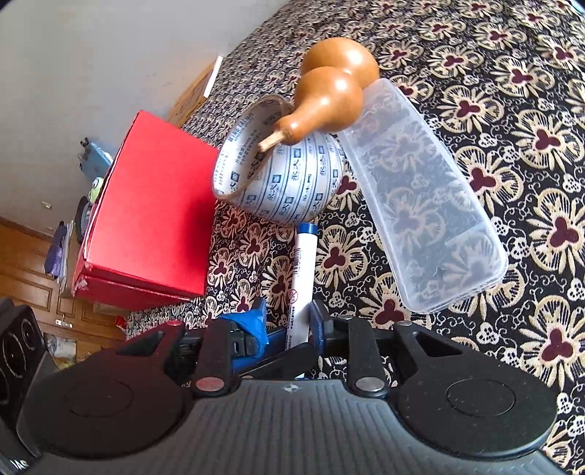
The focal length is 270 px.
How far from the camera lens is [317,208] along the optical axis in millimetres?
185

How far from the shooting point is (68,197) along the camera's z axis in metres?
1.182

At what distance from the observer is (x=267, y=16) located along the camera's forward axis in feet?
1.510

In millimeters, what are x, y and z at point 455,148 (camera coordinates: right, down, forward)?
(92, -51, 129)

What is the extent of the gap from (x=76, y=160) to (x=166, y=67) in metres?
0.712

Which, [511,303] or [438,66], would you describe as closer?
[511,303]

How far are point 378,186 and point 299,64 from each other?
219 mm

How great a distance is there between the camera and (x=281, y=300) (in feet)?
0.623

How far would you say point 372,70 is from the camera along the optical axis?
139 millimetres

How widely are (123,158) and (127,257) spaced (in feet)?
0.336

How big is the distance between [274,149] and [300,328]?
0.095 meters

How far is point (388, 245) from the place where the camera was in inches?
5.69

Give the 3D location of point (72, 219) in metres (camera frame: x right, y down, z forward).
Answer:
(-1.530, -0.138, 1.441)

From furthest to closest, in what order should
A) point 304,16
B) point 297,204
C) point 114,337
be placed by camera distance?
point 114,337, point 304,16, point 297,204

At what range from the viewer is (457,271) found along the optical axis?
4.40 inches

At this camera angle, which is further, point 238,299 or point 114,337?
point 114,337

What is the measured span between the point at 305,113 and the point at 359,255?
8.5 centimetres

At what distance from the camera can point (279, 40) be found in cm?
34.3

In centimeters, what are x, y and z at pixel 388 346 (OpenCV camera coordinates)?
(3.3, 3.7, 8.4)

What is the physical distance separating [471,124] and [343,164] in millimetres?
93

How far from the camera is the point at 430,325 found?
0.115 metres

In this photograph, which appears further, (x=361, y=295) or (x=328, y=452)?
(x=361, y=295)

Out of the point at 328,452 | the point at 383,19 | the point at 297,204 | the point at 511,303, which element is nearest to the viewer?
the point at 328,452
